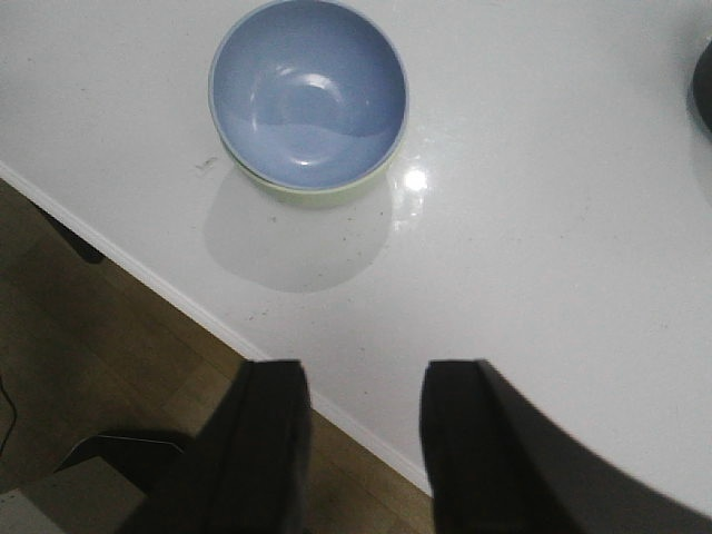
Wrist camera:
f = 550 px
the surface at column 128, row 381 or the surface at column 203, row 136 nearer to camera
Reply in plain English. The surface at column 203, row 136 is the nearer one.
From where this photo was taken, how far away is the surface at column 47, row 467? (in inches) Reply in plain English. I'd say 41.7 inches.
I'm checking: the surface at column 648, row 416 further than 18 inches from the camera? nope
